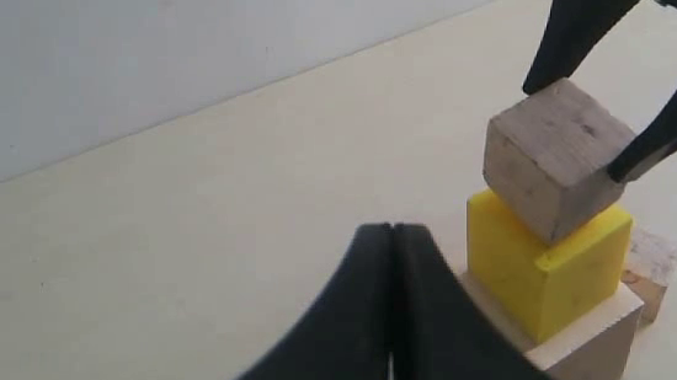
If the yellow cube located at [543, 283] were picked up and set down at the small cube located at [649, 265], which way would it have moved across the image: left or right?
right

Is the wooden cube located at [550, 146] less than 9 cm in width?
yes

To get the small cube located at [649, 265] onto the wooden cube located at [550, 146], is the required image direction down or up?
up

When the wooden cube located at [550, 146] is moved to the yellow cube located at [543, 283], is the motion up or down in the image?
down

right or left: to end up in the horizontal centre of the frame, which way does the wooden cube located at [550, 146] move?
left

